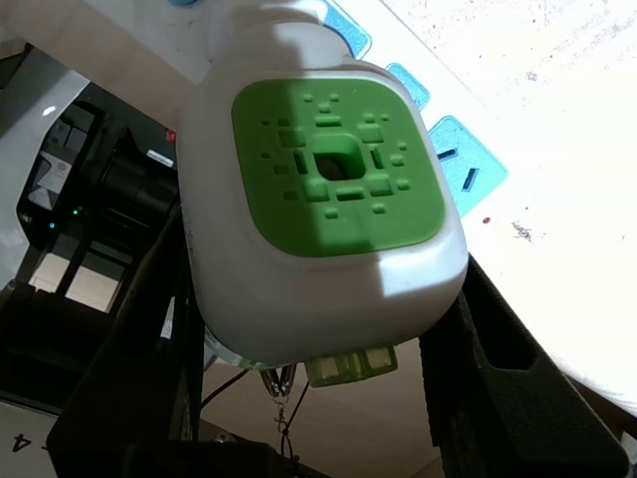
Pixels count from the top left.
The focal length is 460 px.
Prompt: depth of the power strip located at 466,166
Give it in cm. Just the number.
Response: 18

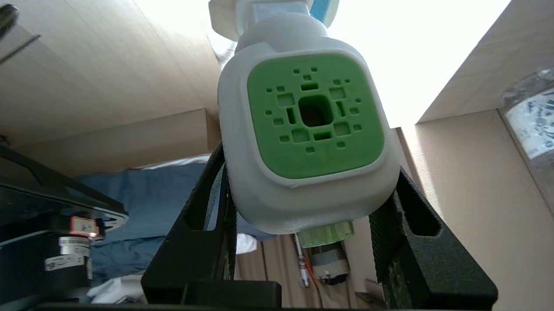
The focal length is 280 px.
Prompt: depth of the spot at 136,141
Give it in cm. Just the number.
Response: 160

